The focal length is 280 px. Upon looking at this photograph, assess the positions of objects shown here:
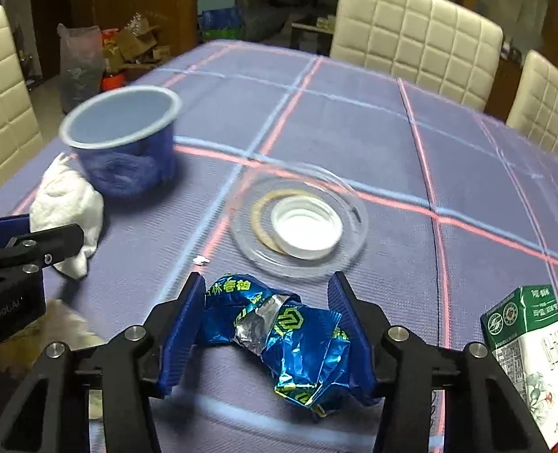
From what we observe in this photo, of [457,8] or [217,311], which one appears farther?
[457,8]

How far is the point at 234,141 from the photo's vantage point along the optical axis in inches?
9.04

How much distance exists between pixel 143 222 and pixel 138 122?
3.43 inches

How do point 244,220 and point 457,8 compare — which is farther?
point 457,8

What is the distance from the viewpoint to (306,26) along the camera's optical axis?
2505 mm

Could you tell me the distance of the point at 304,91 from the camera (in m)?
0.320

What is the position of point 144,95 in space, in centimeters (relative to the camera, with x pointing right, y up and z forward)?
(-10.2, 9.9, 18.1)

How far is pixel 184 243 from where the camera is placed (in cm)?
15.8

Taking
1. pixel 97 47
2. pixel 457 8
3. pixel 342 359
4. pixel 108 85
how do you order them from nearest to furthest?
pixel 342 359 < pixel 457 8 < pixel 97 47 < pixel 108 85

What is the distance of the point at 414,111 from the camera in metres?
0.334

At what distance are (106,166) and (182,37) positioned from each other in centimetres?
220.0

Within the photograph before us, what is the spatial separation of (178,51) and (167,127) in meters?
2.193

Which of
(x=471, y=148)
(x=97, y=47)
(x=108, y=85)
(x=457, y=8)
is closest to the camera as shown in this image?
(x=471, y=148)

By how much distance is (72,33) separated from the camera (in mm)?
1260

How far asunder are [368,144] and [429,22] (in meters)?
0.454

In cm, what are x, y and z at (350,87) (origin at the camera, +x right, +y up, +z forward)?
(10.1, 19.2, 35.3)

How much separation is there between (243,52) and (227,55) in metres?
0.031

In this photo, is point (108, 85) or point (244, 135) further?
point (108, 85)

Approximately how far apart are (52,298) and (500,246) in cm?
32.8

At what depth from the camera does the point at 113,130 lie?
0.610ft

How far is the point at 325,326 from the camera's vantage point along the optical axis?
3.48 inches

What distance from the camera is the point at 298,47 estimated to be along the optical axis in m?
2.715

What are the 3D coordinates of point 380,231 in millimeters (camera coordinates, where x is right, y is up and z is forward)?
(68, -4, 183)
